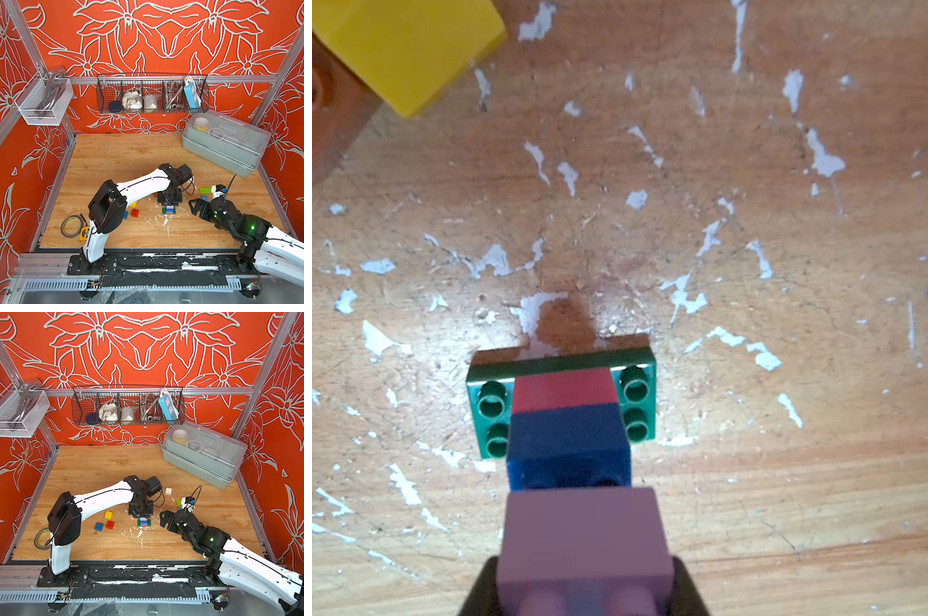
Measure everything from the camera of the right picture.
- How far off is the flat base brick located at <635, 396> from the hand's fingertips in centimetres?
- roughly 6.0 centimeters
